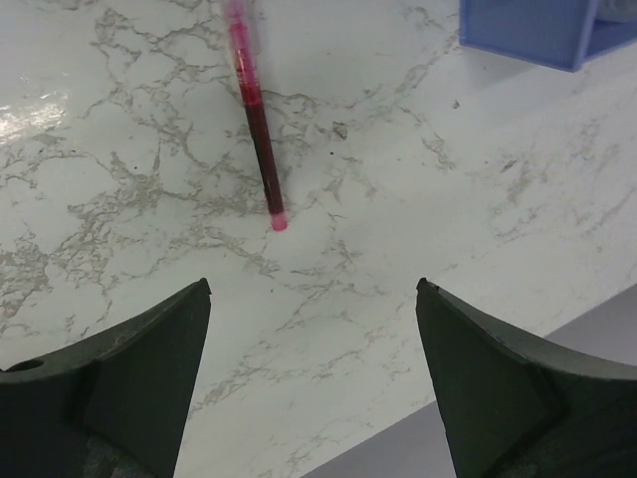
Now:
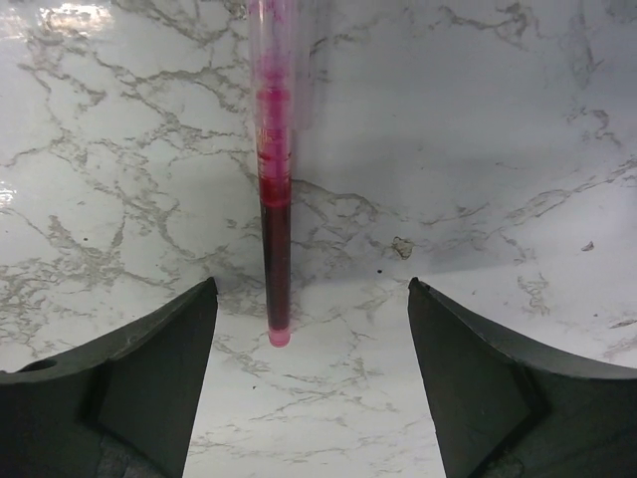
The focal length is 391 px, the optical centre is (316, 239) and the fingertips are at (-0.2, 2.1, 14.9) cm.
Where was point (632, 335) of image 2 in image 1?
[518, 175]
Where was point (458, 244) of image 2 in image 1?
[374, 119]
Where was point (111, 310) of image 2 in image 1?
[157, 231]
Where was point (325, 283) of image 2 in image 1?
[299, 171]
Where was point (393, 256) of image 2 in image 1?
[336, 138]
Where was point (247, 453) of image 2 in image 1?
[281, 375]
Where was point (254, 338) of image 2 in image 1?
[262, 236]
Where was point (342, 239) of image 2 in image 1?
[301, 131]
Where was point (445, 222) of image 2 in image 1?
[360, 104]
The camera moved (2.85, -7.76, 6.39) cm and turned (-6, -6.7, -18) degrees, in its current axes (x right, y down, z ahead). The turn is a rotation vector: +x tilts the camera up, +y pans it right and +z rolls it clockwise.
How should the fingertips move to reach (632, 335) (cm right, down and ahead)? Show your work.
Match in image 1: (518, 175)
Lens distortion: small
With the camera's turn undone = (518, 175) rotated by (6, 6.7, 18) degrees = (601, 206)
Parallax in y = 206 - 335 = -129 px
Pixels from centre = 206 - 239 = -33 px
Depth = (focal length * move down - pixels from centre * move ahead) / parallax = (391 * (-7.76) - (-33) * 6.39) / (-129) = (-3034.16 - (-210.87)) / (-129) = -2823.29 / (-129) = 21.9 cm
Right of the camera ~ 18.0 cm
Down from the camera ~ 5.4 cm
Offset = (right, down, depth) - fingertips = (18.0, 5.4, 21.9) - (-0.2, 2.1, 14.9) = (18.2, 3.3, 7.0) cm
Between the fingers? no
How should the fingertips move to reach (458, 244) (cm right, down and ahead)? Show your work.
Match in image 1: (374, 119)
Lens distortion: small
With the camera's turn undone = (374, 119) rotated by (6, 6.7, 18) degrees = (468, 102)
Parallax in y = 102 - 244 = -142 px
Pixels from centre = 102 - 239 = -137 px
Depth = (focal length * move down - pixels from centre * move ahead) / parallax = (391 * (-7.76) - (-137) * 6.39) / (-142) = (-3034.16 - (-875.43)) / (-142) = -2158.73 / (-142) = 15.2 cm
Right of the camera = (x - centre x) * depth / focal length = (458 - 316) * 15.2 / 391 = 5.5 cm
Down from the camera = (y - centre y) * depth / focal length = (244 - 239) * 15.2 / 391 = 0.2 cm
Offset = (right, down, depth) - fingertips = (5.5, 0.2, 15.2) - (-0.2, 2.1, 14.9) = (5.7, -1.9, 0.3) cm
Between the fingers? no
